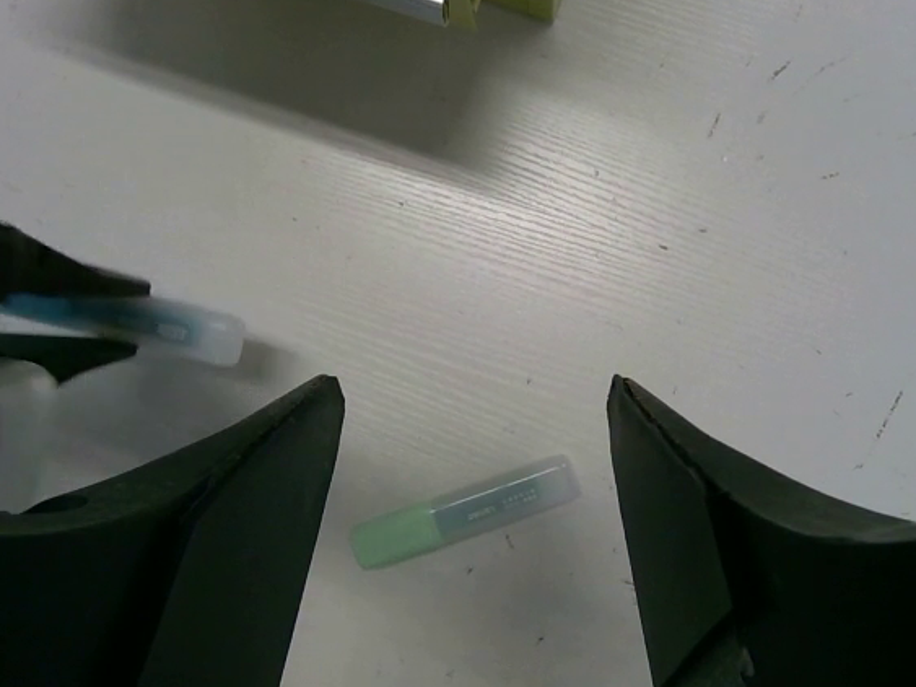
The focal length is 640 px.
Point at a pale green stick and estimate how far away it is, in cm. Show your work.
Location: (464, 513)
Edge pixels: (353, 552), (574, 475)
Size in the image = √((574 - 353)² + (552 - 475)²) = 234 px
Actual size ≈ 12.1 cm
Distance from the camera = focal length × actual size / size in the image = 640 × 12.1 / 234 = 33.1 cm
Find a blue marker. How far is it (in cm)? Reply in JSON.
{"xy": [142, 324], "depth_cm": 28.2}
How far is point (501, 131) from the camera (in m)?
0.34
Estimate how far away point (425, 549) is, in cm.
32.6
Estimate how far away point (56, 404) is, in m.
0.35
